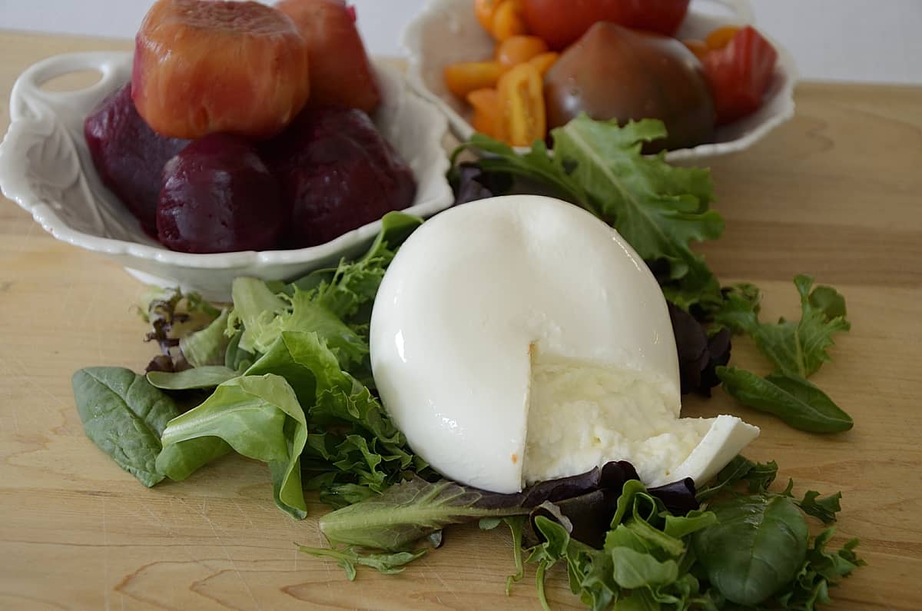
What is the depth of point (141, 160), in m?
0.66
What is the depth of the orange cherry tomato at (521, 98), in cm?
73.8
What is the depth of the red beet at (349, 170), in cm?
64.5
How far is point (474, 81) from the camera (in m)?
0.77
